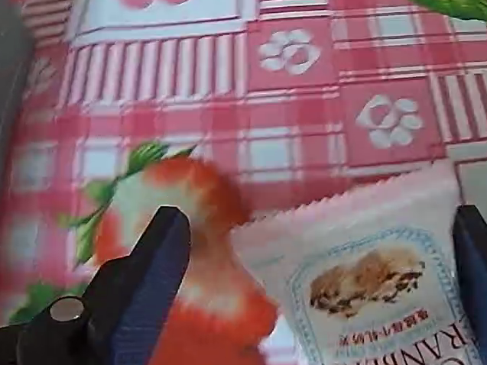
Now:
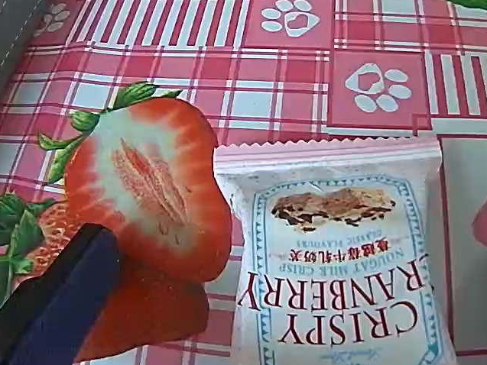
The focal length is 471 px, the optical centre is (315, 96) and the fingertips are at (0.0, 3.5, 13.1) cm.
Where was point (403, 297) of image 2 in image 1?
[450, 355]
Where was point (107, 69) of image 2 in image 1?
[110, 131]
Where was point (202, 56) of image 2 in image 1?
[207, 107]
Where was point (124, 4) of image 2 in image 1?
[113, 53]
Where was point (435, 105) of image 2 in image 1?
[447, 132]
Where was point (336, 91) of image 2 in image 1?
[350, 129]
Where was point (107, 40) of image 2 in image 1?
[103, 97]
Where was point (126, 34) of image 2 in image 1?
[121, 88]
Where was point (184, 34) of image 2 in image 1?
[183, 82]
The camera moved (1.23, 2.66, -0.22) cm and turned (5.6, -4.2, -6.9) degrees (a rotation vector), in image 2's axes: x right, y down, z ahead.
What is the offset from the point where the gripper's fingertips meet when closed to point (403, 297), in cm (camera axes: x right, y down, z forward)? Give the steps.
In image 1: (450, 355)
Lens distortion: too large to triangulate
Depth ≈ 8.4 cm
Right of the camera ≈ 1.7 cm
Down from the camera ≈ 3.9 cm
From the fingertips = (right, down, depth) - fingertips = (1.7, 3.9, 8.4) - (0.0, 3.5, 13.1) = (1.7, 0.4, -4.7) cm
Would the fingertips close on that exact spot? maybe
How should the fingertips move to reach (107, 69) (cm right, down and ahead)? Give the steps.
In image 1: (110, 131)
Lens distortion: significant, but it mostly cancels in the depth
With the camera's turn undone = (110, 131) rotated by (-5.6, 4.2, 6.9) degrees = (143, 153)
Disparity in y = 153 - 69 = 84 px
Pixels from centre = 153 - 96 = 57 px
Depth = (focal length × move down - pixels from centre × move ahead) / disparity = (471 × 2.66 - 57 × (-0.22)) / 84 = (1252.86 - (-12.54)) / 84 = 1265.4 / 84 = 15.1 cm
Right of the camera ≈ -7.1 cm
Down from the camera ≈ -0.9 cm
From the fingertips = (right, down, depth) - fingertips = (-7.1, -0.9, 15.1) - (0.0, 3.5, 13.1) = (-7.1, -4.4, 2.0) cm
Would the fingertips close on that exact spot? no
